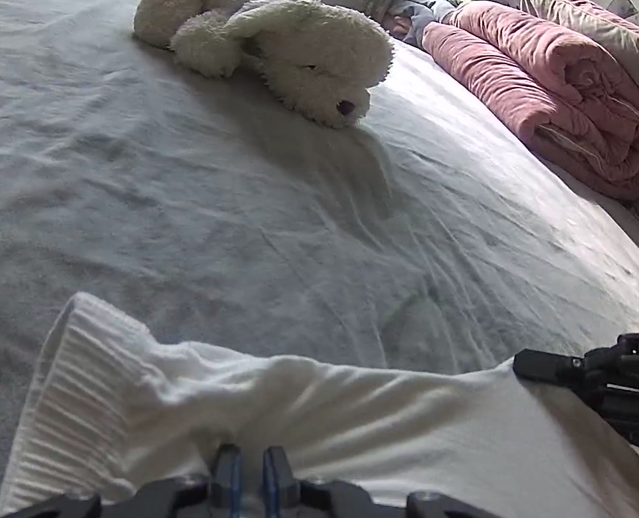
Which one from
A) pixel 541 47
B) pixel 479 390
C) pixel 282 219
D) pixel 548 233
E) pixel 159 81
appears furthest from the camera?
pixel 541 47

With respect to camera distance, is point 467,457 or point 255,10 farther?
point 255,10

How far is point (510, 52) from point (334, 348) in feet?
3.757

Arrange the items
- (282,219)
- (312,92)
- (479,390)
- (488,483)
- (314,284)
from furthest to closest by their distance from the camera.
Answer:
(312,92) → (282,219) → (314,284) → (479,390) → (488,483)

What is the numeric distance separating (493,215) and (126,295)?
1.322ft

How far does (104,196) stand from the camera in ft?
0.748

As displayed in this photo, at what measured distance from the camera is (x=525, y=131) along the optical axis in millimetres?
993

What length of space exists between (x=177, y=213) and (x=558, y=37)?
107.5 centimetres

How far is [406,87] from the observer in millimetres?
831

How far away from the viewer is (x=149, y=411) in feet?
0.399

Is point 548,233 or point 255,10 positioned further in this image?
point 548,233

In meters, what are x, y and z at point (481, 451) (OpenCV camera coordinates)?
(0.073, 0.080, 0.197)

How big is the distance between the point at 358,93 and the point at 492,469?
1.229ft

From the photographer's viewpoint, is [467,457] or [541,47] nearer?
[467,457]

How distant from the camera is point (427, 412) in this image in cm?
19.4

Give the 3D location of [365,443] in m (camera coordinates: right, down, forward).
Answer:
(0.018, 0.065, 0.169)

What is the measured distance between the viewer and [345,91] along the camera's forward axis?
1.499 feet

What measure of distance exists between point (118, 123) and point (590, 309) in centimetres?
44.2

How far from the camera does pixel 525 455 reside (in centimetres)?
21.0

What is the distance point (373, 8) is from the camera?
7.166 ft

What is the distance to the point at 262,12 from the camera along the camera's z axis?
0.402 metres

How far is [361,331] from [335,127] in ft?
0.923

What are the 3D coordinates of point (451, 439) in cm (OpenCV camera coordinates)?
(5.7, 7.3, 19.2)
